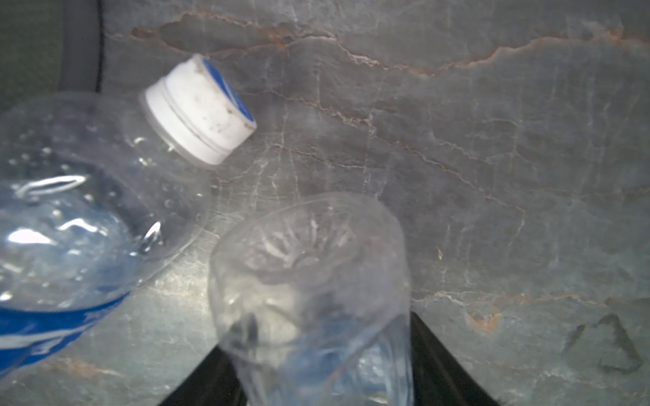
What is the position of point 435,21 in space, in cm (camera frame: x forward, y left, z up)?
(10.9, -5.1, 7.8)

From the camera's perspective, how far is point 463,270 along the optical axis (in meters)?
0.127

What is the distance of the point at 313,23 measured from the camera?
10.9cm

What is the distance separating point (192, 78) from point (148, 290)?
119mm

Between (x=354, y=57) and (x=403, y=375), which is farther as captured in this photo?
(x=354, y=57)

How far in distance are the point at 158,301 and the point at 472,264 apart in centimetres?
17.8

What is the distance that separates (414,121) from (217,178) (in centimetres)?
10.6

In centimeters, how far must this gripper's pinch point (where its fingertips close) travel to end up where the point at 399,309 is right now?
4.7

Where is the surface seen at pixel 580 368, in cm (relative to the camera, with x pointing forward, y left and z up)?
(13.6, -15.1, -9.7)

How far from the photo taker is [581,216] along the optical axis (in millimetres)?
123

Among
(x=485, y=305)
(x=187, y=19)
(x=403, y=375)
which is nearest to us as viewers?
(x=403, y=375)

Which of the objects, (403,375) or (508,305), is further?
(508,305)

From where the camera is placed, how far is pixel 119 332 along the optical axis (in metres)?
0.133

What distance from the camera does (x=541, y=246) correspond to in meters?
0.125

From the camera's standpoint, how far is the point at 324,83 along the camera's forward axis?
0.113 m

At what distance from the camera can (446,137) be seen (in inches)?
4.60

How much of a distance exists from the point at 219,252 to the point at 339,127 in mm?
90

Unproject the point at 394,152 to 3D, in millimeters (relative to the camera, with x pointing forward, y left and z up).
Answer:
(118, -34, 21)

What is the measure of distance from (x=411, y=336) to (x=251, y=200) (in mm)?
92

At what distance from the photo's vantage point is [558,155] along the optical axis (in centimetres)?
11.8

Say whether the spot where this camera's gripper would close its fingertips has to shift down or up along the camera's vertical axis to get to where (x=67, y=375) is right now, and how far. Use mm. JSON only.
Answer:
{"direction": "down", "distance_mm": 51}

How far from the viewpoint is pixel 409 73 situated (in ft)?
0.369

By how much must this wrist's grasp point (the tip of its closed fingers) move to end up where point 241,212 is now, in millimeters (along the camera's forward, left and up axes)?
(28, 45, 42)

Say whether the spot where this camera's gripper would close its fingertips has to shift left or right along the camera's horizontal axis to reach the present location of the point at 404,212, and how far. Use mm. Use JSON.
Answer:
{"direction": "right", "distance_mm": 42}

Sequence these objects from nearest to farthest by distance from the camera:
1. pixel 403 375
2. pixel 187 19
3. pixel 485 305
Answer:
1. pixel 403 375
2. pixel 187 19
3. pixel 485 305

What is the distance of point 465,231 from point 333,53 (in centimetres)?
11.1
